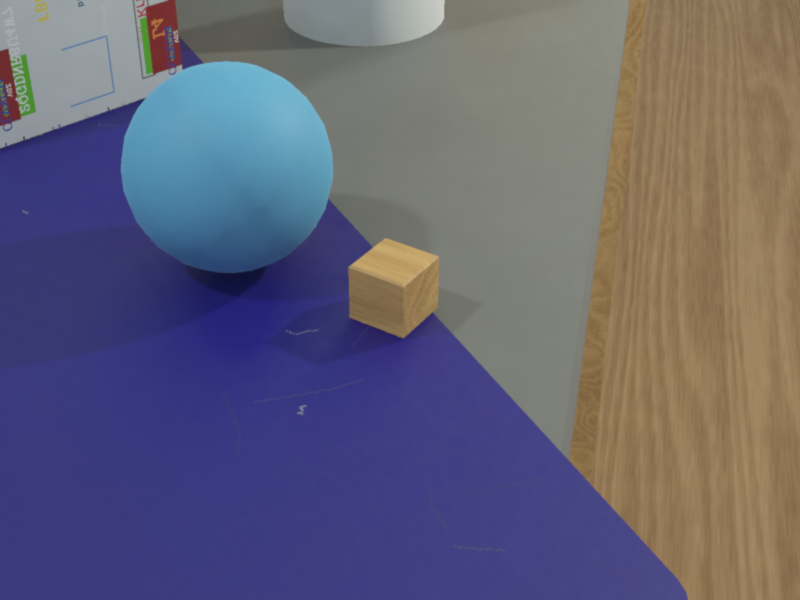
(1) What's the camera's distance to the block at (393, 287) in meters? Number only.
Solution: 0.376
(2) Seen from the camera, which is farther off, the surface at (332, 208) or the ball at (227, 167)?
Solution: surface at (332, 208)
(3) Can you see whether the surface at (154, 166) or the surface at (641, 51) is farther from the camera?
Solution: surface at (641, 51)
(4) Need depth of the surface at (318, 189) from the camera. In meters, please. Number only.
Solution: 0.392
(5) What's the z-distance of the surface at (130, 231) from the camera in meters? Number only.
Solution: 0.437
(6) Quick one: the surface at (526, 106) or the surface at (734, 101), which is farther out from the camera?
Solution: surface at (734, 101)
